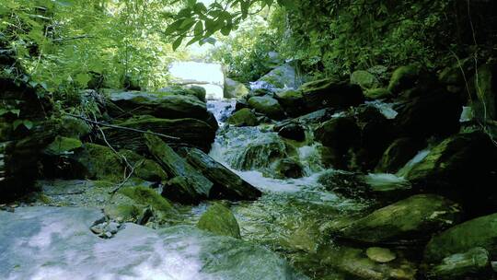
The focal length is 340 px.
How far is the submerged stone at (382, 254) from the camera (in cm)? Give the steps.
Endpoints: (365, 252), (396, 257)
True span ≈ 29.3 cm
Span in the image = √((396 − 365)² + (257 − 252)²) = 31 px
Distance from the camera = focal length × true span / span in the image = 340 × 29.3 / 31 = 321.4 cm
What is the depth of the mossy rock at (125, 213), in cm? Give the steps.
Endpoints: (103, 210), (142, 212)
True span ≈ 38.3 cm
Span in the image = √((142 − 103)² + (212 − 210)²) = 39 px
Distance from the camera = focal length × true span / span in the image = 340 × 38.3 / 39 = 333.9 cm
